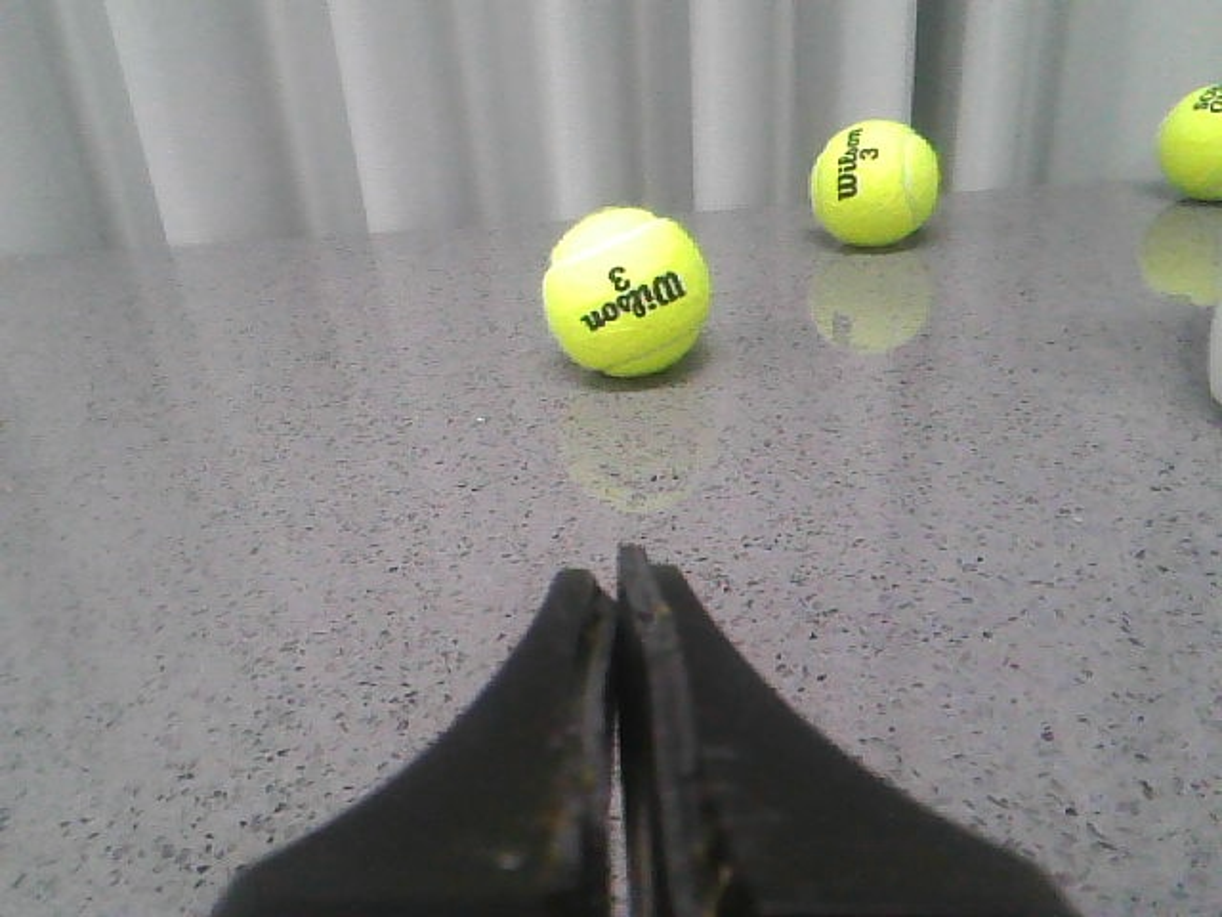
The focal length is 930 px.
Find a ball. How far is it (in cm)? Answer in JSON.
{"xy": [625, 291], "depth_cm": 35.8}
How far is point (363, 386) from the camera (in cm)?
40.9
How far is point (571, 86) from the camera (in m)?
0.617
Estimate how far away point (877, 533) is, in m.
0.272
